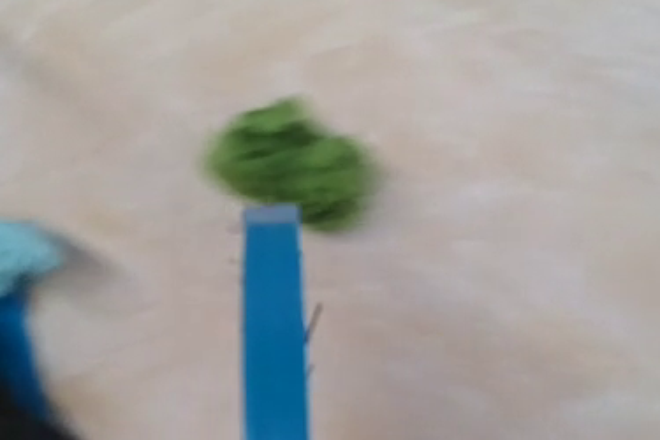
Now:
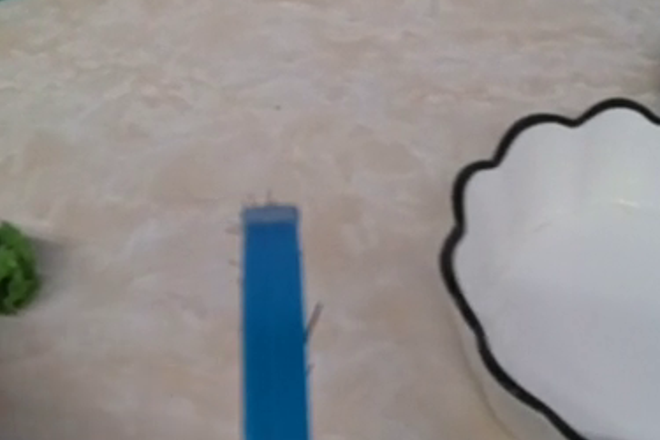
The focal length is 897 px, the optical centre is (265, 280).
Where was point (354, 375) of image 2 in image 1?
[649, 425]
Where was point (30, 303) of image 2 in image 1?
[346, 229]
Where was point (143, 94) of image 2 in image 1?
[495, 30]
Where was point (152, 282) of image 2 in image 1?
[473, 248]
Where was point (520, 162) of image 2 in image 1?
out of view
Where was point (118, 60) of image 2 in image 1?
out of view
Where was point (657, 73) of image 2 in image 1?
out of view
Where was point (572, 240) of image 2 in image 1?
out of view
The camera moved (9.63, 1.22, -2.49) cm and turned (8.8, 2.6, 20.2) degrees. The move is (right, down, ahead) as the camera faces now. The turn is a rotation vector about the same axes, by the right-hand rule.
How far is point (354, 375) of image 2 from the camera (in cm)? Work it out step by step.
Same point in image 1: (649, 425)
Lens distortion: too large to triangulate
Depth by eye: about 29.3 cm
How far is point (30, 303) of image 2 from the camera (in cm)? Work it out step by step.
Same point in image 1: (346, 229)
Lens distortion: small
With the camera's turn undone = (346, 229) rotated by (-8.8, -2.6, -20.2) degrees = (307, 346)
Shift in x = 307 - 30 = 277 px
Pixels from centre = 307 - 265 = 42 px
Depth = (focal length * move right - pixels from centre * move ahead) / shift = (897 * 9.63 - 42 * (-2.49)) / 277 = (8638.11 - (-104.58)) / 277 = 8742.69 / 277 = 31.6 cm
